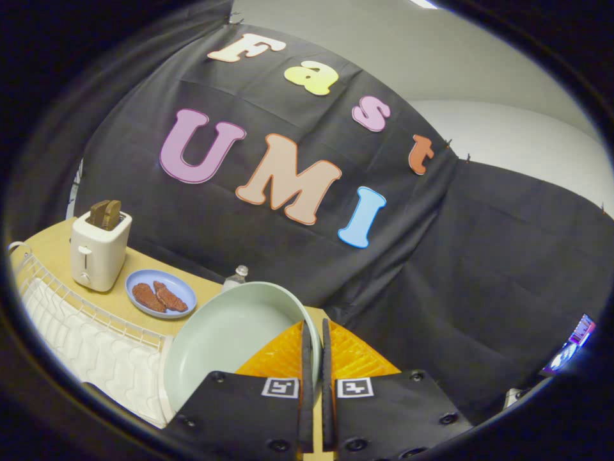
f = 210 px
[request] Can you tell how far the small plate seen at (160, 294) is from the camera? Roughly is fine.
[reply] 451 mm
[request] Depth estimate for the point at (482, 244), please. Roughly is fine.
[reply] 849 mm
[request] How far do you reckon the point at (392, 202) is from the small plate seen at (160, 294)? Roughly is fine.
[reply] 1099 mm
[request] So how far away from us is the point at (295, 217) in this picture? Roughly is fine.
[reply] 861 mm
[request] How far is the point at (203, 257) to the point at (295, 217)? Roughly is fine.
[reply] 425 mm
